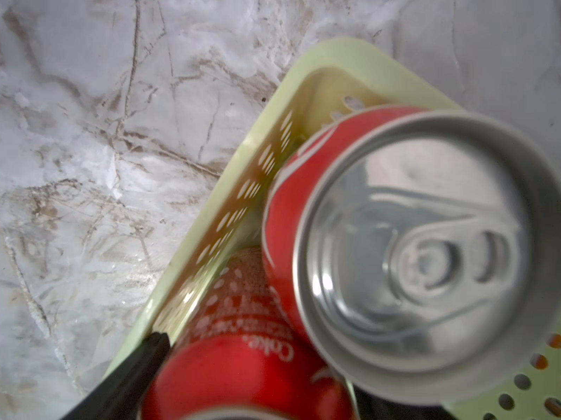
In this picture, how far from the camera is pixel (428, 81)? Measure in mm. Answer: 161mm
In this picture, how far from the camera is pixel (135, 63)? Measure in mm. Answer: 150mm
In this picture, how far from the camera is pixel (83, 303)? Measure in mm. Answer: 163mm
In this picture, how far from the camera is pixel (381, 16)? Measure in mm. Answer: 156mm
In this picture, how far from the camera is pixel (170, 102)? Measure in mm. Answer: 154mm
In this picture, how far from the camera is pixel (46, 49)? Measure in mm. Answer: 146mm
